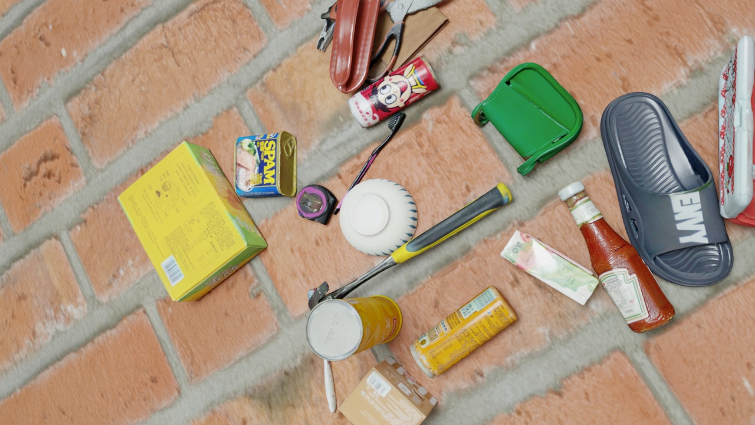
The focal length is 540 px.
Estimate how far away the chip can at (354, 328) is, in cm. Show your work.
Edge pixels: (306, 338), (399, 308)
Actual size across the view ≈ 12.7 cm
Size in the image = √((399 − 306)² + (338 − 308)²) = 98 px
Distance = focal length × actual size / size in the image = 540 × 12.7 / 98 = 70.0 cm
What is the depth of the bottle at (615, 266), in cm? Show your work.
Edge pixels: (566, 185), (658, 326)
Actual size across the view ≈ 21.7 cm
Size in the image = √((658 − 566)² + (326 − 185)²) = 168 px
Distance = focal length × actual size / size in the image = 540 × 21.7 / 168 = 69.8 cm
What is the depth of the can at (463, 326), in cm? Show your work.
Edge pixels: (417, 364), (506, 300)
Actual size across the view ≈ 15.1 cm
Size in the image = √((506 − 417)² + (364 − 300)²) = 110 px
Distance = focal length × actual size / size in the image = 540 × 15.1 / 110 = 74.1 cm
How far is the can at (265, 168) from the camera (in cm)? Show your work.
Edge pixels: (265, 134), (265, 196)
Actual size across the view ≈ 9.9 cm
Size in the image = 196 − 134 = 62 px
Distance = focal length × actual size / size in the image = 540 × 9.9 / 62 = 86.2 cm
